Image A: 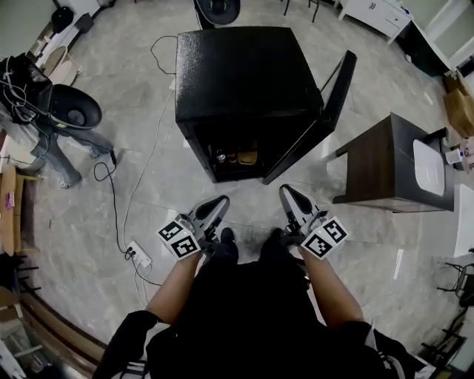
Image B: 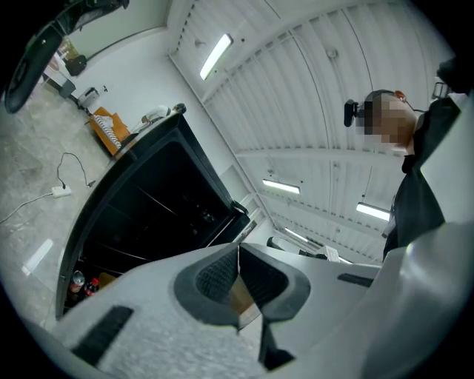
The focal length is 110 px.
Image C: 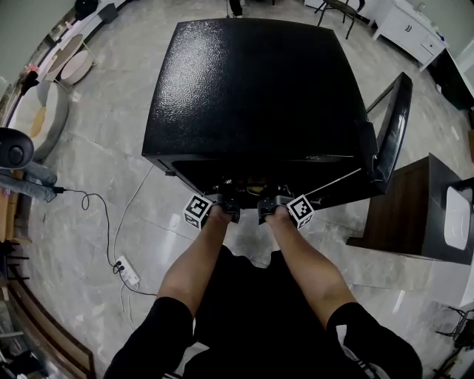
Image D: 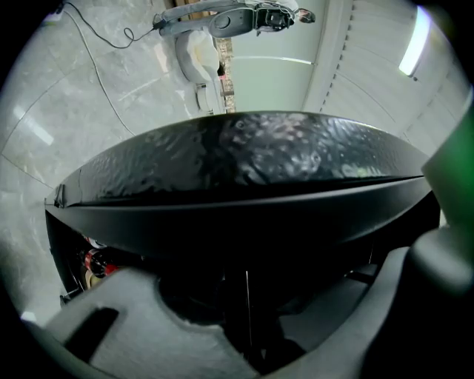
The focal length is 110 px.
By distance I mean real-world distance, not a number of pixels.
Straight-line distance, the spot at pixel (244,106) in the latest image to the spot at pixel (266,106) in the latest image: 63 cm.
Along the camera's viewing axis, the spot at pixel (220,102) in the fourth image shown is 218 cm out.
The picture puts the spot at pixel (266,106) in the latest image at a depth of 258 cm.
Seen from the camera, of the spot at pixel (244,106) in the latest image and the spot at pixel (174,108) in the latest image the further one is the spot at pixel (244,106) in the latest image.
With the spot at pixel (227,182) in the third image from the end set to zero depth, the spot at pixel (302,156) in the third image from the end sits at -210 cm.
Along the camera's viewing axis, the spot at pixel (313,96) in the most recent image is 195 cm out.
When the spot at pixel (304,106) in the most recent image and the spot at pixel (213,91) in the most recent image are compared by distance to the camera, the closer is the spot at pixel (213,91) in the most recent image.
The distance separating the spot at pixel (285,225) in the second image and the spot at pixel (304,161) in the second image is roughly 346 cm.
